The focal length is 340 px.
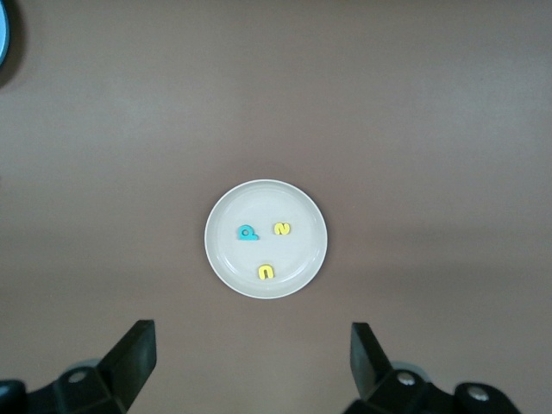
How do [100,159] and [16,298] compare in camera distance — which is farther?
[16,298]

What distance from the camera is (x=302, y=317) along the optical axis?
583 millimetres

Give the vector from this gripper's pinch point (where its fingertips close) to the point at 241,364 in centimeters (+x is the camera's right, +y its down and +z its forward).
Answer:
(-5.6, 22.2, 43.6)

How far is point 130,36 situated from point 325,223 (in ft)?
1.414

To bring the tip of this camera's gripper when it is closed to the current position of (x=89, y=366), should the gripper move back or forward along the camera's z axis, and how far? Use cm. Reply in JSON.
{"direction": "back", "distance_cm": 5.0}

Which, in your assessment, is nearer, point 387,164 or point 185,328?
point 387,164

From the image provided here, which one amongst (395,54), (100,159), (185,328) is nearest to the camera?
(395,54)

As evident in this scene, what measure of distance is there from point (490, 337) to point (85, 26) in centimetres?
84.9

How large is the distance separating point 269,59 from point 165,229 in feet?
1.069

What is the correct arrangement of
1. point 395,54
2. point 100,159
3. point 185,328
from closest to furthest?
1. point 395,54
2. point 100,159
3. point 185,328

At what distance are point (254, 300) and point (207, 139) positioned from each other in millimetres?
285

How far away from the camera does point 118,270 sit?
0.580m

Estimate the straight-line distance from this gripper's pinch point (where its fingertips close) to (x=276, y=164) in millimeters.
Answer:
402

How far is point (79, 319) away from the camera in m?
0.596

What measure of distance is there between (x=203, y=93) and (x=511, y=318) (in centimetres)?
64.4

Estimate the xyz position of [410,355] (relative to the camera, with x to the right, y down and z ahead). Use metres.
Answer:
(0.235, 0.261, 0.587)

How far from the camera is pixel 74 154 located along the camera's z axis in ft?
1.809

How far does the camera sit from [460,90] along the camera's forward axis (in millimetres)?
518

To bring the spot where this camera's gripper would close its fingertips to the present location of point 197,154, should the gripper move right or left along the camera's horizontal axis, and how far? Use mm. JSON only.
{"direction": "left", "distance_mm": 122}

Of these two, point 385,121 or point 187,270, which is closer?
point 385,121

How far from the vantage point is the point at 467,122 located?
0.525 metres

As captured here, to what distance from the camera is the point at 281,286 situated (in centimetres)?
56.2

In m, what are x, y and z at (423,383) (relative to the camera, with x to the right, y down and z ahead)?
(0.045, 0.054, 0.103)

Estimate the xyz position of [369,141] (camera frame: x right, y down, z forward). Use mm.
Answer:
(146, -108, 534)

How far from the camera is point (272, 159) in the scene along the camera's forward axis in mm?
543

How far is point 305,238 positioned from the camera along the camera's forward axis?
553mm

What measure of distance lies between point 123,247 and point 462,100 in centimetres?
60.7
